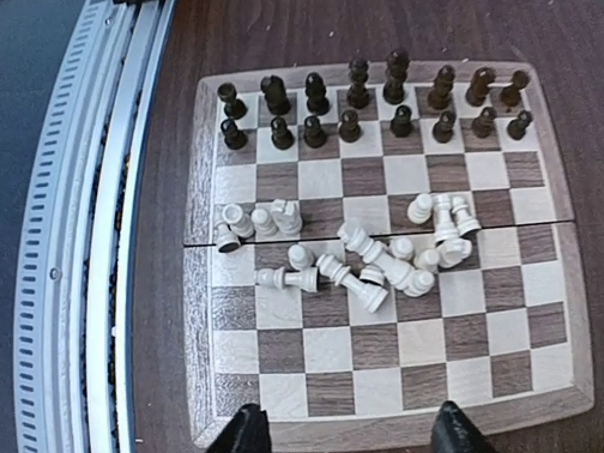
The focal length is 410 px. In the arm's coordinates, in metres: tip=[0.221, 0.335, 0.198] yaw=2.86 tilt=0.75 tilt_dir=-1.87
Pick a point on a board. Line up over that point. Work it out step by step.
Board: at (345, 378)
Spot straight below the gripper: (345, 374)
Gap right in the picture ≈ 0.000 m
Gap up in the picture ≈ -0.003 m
Picture right, in the arm's axes = (cos(yaw), sin(yaw)) = (cos(2.86), sin(2.86)) = (-0.961, 0.278)
Picture up, in the arm's axes = (-sin(yaw), cos(yaw)) = (-0.278, -0.961)
Move = gap right * picture right + gap up * picture up = 0.000 * (-0.961, 0.278) + (-0.003) * (-0.278, -0.961) = (0.001, 0.003) m
New position = tip + move = (0.221, 0.335) + (0.001, 0.003) = (0.222, 0.338) m
Distance to move = sqrt(0.001^2 + 0.003^2) = 0.003 m
Already lined up (within 0.02 m)? 0.003 < 0.02, so yes
